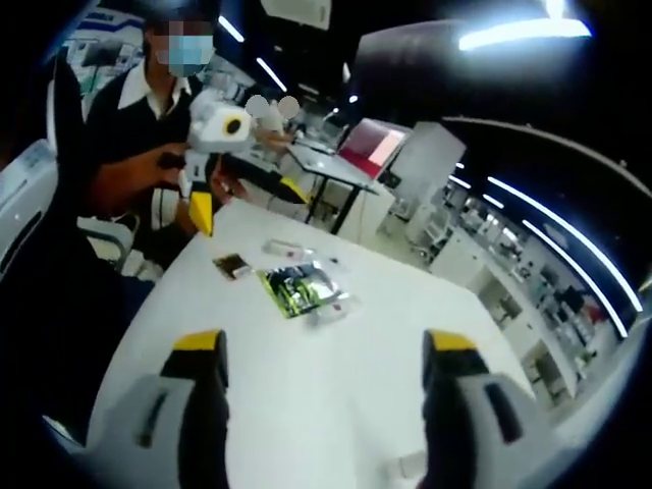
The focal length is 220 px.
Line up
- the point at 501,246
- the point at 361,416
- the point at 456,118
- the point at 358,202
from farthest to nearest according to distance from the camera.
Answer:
the point at 501,246 > the point at 456,118 > the point at 358,202 > the point at 361,416

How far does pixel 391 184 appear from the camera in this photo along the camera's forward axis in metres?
4.458

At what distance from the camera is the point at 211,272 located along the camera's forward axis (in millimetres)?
341

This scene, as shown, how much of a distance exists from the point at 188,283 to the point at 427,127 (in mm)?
5332

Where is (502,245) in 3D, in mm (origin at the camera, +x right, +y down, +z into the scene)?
(4427, 92, 3967)

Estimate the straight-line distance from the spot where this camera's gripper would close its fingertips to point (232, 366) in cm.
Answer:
19.7

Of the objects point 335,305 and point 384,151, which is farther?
point 384,151

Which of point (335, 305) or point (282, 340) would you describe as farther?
point (335, 305)

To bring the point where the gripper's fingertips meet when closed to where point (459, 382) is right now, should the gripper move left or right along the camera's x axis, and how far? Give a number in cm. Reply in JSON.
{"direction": "right", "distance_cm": 4.1}

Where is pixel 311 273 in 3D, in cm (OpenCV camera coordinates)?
(-3.1, 7.1, 47.1)

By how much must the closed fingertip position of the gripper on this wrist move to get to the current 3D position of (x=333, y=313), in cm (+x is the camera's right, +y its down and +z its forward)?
(0.4, 7.2, 23.7)

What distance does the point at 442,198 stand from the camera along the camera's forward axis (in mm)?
3637

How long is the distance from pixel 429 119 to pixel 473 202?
8.043ft

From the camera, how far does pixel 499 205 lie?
13.353 feet

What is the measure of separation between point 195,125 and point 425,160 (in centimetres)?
499.8

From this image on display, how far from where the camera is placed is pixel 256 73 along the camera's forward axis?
432.7cm

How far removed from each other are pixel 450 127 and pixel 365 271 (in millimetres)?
5061

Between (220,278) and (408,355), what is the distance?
39.8 cm

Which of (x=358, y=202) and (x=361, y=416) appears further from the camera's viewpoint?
(x=358, y=202)

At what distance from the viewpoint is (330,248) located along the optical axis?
617 millimetres

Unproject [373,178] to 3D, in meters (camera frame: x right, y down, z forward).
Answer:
(0.164, -0.212, 0.692)

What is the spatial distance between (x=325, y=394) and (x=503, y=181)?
610.7cm

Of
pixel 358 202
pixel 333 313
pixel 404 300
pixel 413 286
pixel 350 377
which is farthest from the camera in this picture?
pixel 358 202

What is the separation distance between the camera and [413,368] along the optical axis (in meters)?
0.348

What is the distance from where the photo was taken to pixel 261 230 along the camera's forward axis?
53.0 cm

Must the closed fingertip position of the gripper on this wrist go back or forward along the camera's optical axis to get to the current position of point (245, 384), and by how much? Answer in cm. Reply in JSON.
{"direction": "forward", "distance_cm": 8.5}

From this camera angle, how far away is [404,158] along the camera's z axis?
14.859 ft
